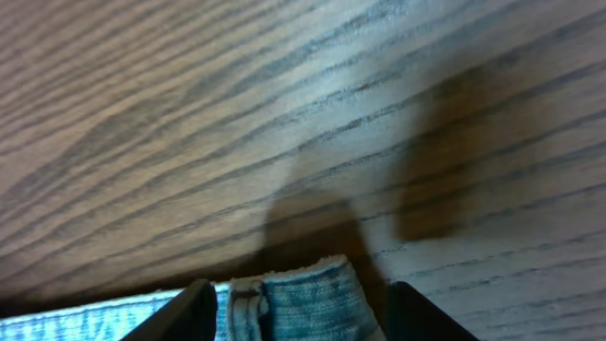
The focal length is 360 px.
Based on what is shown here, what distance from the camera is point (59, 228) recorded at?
0.153 meters

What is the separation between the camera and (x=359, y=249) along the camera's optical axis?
0.386 ft

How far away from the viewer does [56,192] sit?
14.8 cm

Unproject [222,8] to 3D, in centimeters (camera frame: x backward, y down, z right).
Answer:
(-11.0, -5.1, -2.5)

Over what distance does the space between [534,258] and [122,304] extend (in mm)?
151

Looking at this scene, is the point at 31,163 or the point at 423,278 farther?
the point at 31,163

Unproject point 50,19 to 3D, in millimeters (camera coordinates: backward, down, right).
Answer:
(-128, -56, -93)

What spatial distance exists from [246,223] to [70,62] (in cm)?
8.9

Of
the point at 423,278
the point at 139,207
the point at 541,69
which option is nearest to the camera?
the point at 541,69

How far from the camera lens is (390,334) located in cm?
9.1

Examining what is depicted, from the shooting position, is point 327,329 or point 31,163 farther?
point 31,163

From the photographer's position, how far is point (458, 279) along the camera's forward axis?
4.38 inches

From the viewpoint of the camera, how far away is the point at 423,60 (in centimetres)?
9.9

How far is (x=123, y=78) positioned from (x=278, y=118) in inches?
2.37

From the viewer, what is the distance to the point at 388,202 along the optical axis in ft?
0.365

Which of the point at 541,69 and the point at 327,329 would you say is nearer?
the point at 541,69

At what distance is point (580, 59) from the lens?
0.293ft

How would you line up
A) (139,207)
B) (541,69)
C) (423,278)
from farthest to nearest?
(139,207) → (423,278) → (541,69)

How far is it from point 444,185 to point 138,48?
111 millimetres

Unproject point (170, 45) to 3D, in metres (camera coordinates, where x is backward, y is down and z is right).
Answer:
(-0.118, -0.042, -0.044)

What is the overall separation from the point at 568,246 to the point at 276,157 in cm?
9.0

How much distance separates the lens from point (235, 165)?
122 mm

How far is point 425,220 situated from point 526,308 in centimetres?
4.1
